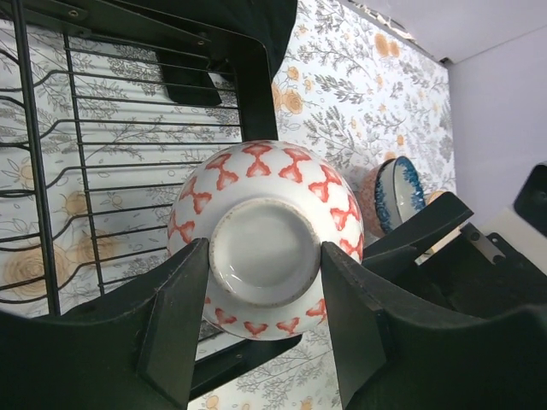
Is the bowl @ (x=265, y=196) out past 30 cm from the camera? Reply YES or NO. NO
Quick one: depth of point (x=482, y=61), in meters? approximately 0.703 m
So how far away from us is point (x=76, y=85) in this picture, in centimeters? approximately 26.6 cm
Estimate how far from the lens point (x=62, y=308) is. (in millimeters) approximately 249 mm
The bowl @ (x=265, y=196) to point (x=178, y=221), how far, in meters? approximately 0.045 m
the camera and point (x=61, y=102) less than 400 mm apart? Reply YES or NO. YES
